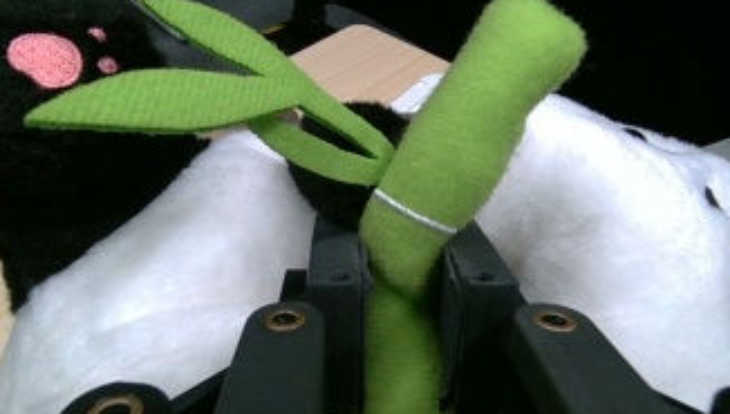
The spot at pixel [345, 276] appears at a camera distance of 8 cm.
The camera is separated from the spot at pixel [518, 70] by 8 cm.
The distance between the lens and the spot at pixel [375, 394] is 9 cm.
The camera sees the spot at pixel [341, 303] at a depth of 8 cm.
The estimated distance from the spot at pixel [119, 309] to the spot at pixel [469, 383] is 6 cm.
The distance between the camera and the spot at pixel [469, 383] comes out to 8 cm.
In this image, the depth of the spot at pixel [207, 296] is roughly 9 cm.
